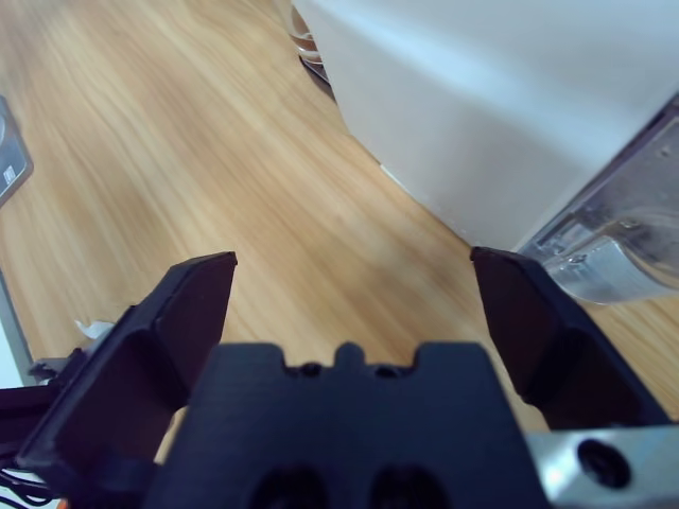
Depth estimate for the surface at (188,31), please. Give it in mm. 353 mm
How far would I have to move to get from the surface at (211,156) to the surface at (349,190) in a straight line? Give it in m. 0.147 m
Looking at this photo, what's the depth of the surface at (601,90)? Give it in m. 0.078 m
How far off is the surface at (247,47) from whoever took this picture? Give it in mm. 327 mm
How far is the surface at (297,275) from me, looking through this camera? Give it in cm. 26.1 cm
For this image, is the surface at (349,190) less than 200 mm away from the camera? No
